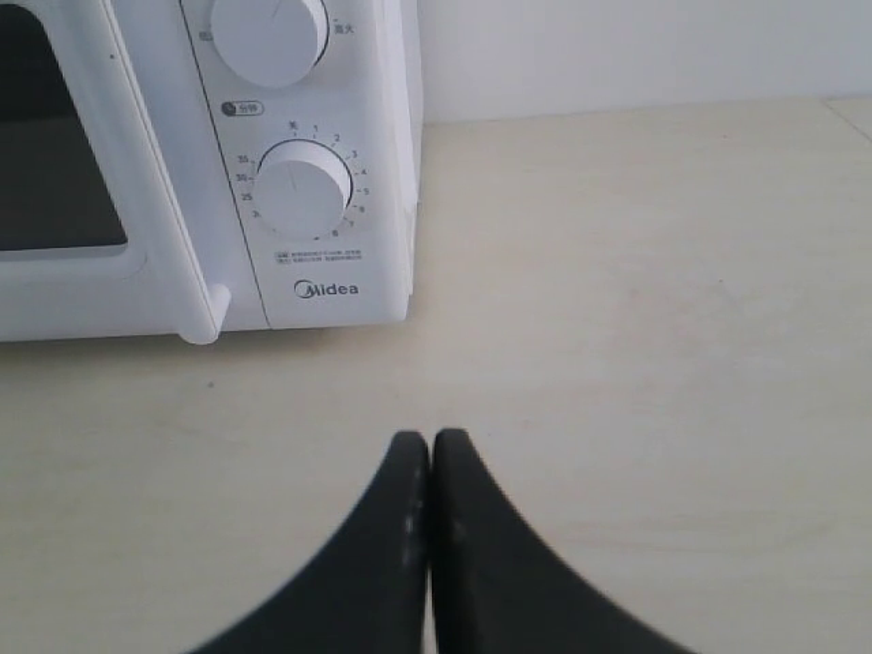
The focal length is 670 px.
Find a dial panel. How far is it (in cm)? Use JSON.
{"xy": [369, 225], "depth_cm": 34.5}
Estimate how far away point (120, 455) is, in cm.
35.0
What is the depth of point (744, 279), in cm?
43.1
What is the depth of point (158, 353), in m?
0.413
